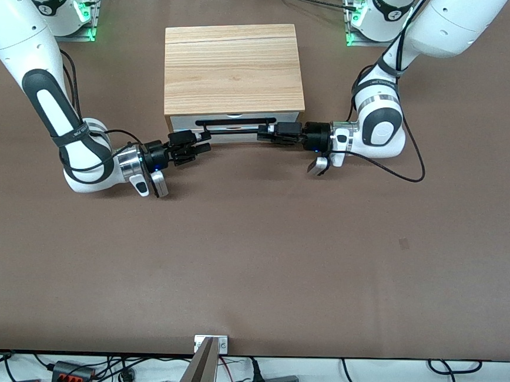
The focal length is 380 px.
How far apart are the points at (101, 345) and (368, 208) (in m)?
0.802
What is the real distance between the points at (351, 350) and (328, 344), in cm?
5.7
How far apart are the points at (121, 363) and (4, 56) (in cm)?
74.3
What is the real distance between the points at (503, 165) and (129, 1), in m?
1.289
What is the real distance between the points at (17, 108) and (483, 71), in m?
1.469
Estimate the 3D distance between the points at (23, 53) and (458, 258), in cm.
115.0
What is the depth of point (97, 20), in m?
1.292
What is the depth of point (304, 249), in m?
1.045
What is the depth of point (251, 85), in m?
0.965
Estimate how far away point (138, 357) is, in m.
0.956
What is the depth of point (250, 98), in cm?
95.2
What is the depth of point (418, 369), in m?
0.954
